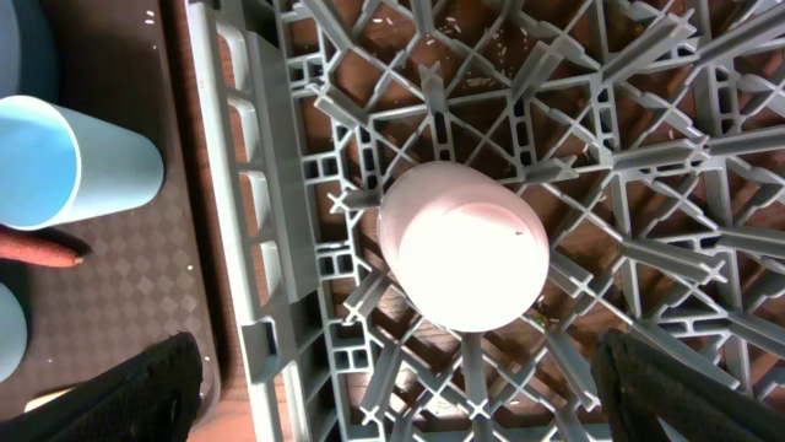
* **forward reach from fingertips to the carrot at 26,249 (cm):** 19.6
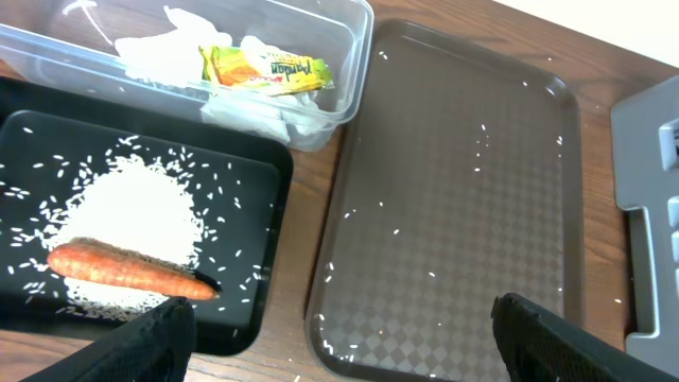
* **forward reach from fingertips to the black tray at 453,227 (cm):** 25.5
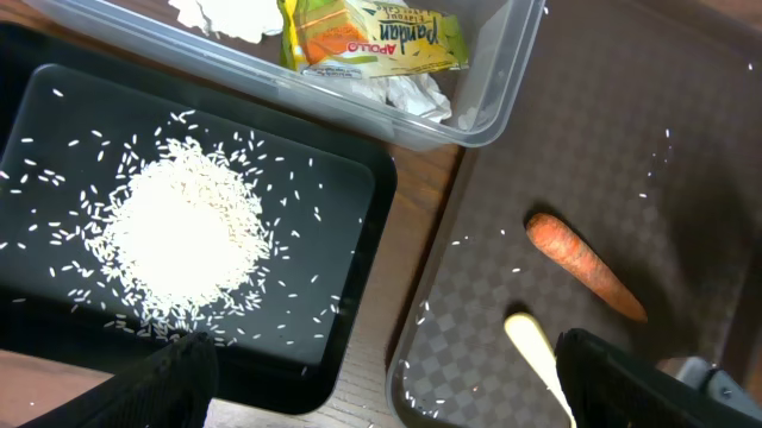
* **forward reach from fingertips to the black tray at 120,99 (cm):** 20.7
